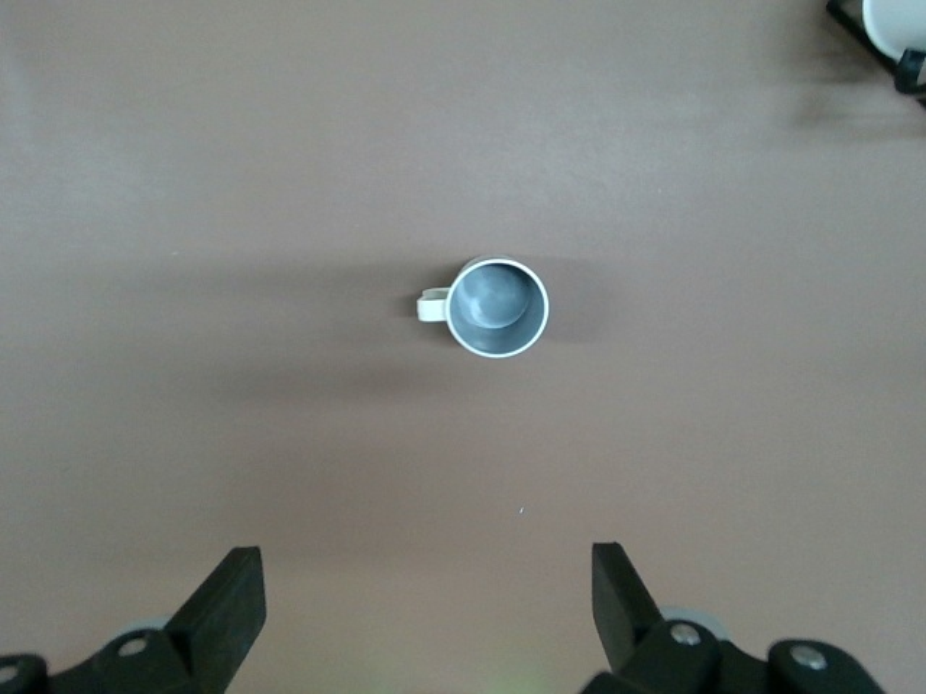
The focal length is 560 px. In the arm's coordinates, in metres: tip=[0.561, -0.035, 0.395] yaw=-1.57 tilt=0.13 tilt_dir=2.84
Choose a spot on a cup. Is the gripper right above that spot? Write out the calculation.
Cup: pixel (494, 307)
Going straight down, the gripper lands at: (465, 321)
Gap right in the image ~ 0.027 m
Gap up in the image ~ 0.007 m
Image right, in the arm's axes = (cos(yaw), sin(yaw)) = (cos(-1.57), sin(-1.57)) = (0.001, -1.000)
Image up, in the arm's axes = (-sin(yaw), cos(yaw)) = (1.000, 0.001)
Move = gap right * image right + gap up * image up = 0.027 * (0.001, -1.000) + 0.007 * (1.000, 0.001) = (0.007, -0.027) m
Goal = tip + move = (0.561, -0.035) + (0.007, -0.027) = (0.568, -0.062) m
Distance to move = sqrt(0.007**2 + (-0.027)**2) = 0.028 m
Lined up (within 0.02 m)? 0.028 >= 0.02, so no
